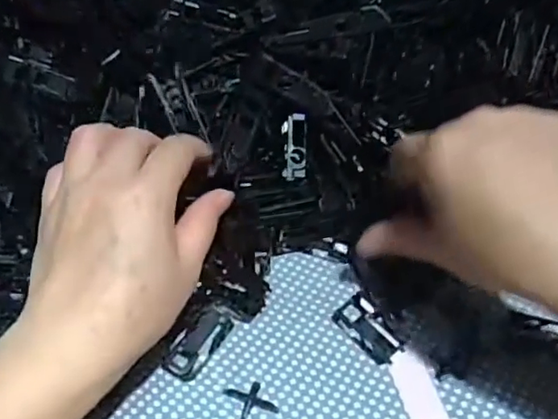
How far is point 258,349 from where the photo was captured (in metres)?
0.311

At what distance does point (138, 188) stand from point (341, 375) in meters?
0.141

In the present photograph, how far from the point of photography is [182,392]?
11.66 inches

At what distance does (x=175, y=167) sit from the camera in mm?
273

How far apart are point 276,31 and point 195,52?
0.049 m

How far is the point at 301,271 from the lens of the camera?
34.2 cm

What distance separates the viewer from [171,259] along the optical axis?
0.263 meters

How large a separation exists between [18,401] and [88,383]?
0.085ft

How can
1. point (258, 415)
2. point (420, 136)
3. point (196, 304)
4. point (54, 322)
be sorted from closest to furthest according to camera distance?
point (54, 322), point (420, 136), point (258, 415), point (196, 304)

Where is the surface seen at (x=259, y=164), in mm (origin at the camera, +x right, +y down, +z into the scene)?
(-11, -25, 335)

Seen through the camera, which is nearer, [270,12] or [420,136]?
[420,136]

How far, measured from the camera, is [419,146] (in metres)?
0.260

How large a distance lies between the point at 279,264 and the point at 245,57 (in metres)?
0.123

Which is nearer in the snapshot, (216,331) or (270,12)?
(216,331)

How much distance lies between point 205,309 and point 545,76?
0.746 ft

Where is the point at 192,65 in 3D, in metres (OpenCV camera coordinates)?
(-0.051, -0.083, 0.341)

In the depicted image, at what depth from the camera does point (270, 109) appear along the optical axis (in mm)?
336

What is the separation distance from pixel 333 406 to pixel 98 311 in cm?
12.8

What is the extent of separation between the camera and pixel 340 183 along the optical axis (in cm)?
33.2

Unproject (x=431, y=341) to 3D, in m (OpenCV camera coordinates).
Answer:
(0.081, 0.069, 0.310)

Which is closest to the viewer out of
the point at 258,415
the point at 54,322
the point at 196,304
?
the point at 54,322

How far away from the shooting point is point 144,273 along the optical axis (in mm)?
250

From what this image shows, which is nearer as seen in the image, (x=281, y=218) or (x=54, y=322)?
(x=54, y=322)
